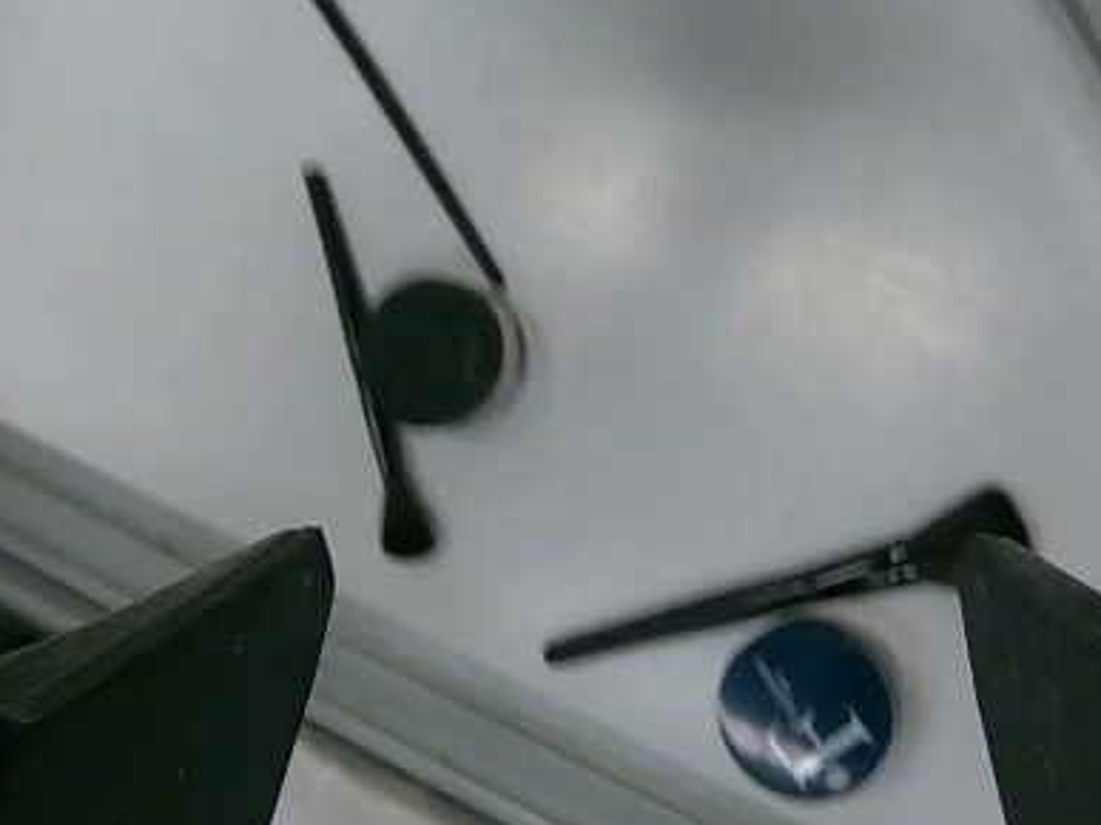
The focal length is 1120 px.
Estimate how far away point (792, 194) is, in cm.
41.7
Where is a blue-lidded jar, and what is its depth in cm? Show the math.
Location: (806, 706)
Edge pixels: (718, 708), (897, 708)
Size in the image = 897 - 718 = 179 px
Physical size: about 6.4 cm
Depth = focal length * physical size / size in the image = 1120 * 6.4 / 179 = 40.0 cm
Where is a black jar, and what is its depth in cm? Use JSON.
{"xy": [445, 348], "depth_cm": 43.7}
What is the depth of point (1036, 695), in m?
0.118
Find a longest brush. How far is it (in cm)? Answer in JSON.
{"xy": [786, 584], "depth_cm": 41.2}
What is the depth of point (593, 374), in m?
0.445
